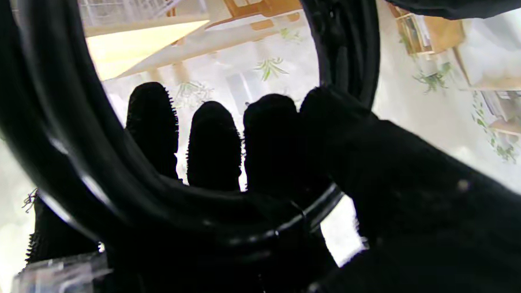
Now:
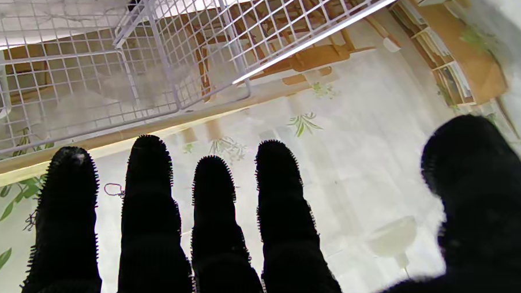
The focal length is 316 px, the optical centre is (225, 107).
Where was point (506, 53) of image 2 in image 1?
hidden
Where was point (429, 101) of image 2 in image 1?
[391, 49]
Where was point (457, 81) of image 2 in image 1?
[418, 30]
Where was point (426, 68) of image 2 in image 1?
[390, 17]
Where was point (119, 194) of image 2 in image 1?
hidden
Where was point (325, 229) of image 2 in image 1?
hidden
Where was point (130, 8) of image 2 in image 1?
out of view
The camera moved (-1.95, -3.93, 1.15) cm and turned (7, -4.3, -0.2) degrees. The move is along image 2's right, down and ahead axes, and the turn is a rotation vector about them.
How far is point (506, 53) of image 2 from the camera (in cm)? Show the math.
In image 1: hidden, so can't triangulate
Depth by eye ~ 99.0 cm
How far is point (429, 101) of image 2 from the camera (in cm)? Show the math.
In image 1: (391, 49)
Lens distortion: small
With the camera's turn undone = (391, 49) rotated by (-7, 4.3, 0.2) degrees = (420, 87)
Disparity in y = 87 - 101 = -14 px
Pixels from centre = 87 - 107 = -20 px
Depth = (focal length * move down - pixels from centre * move ahead) / disparity = (316 * (-3.93) - (-20) * 1.15) / (-14) = (-1241.88 - (-23)) / (-14) = -1218.88 / (-14) = 87.1 cm
